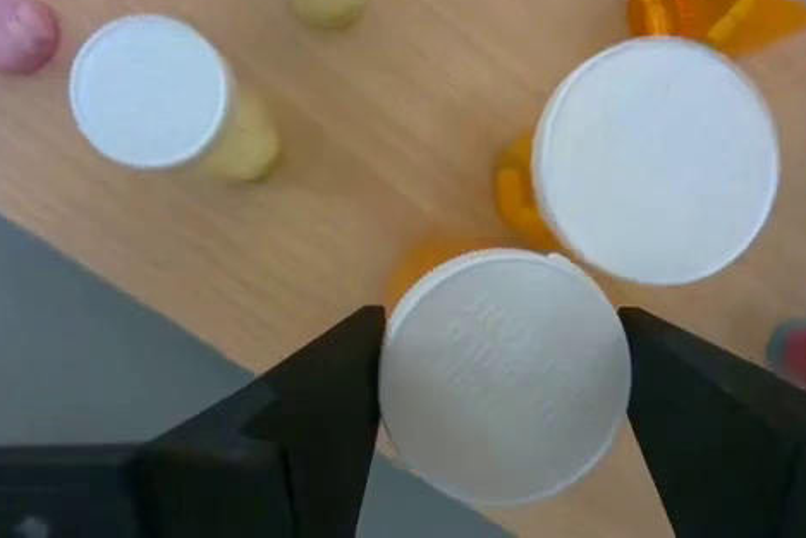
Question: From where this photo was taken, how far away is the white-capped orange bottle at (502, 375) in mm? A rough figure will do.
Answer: approximately 90 millimetres

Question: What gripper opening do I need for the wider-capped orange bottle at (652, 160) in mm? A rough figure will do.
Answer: approximately 38 millimetres

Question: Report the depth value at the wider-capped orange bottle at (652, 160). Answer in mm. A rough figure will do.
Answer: approximately 81 millimetres

